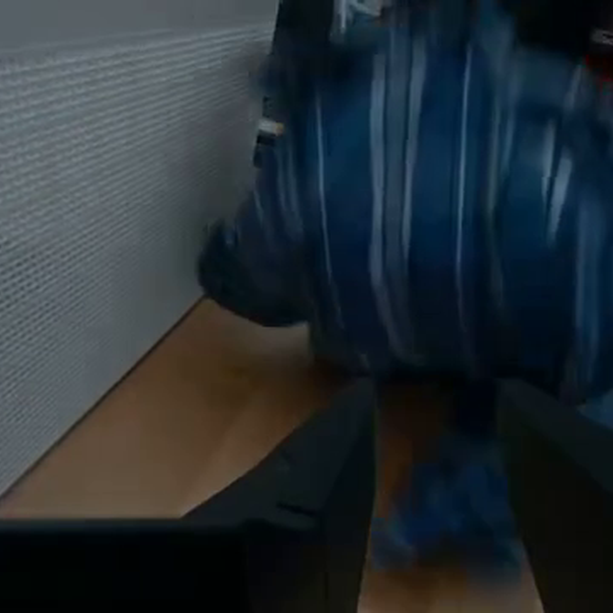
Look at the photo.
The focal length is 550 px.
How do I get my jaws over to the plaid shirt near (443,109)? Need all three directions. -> Right: 11 millimetres / up: 56 millimetres / forward: 137 millimetres.
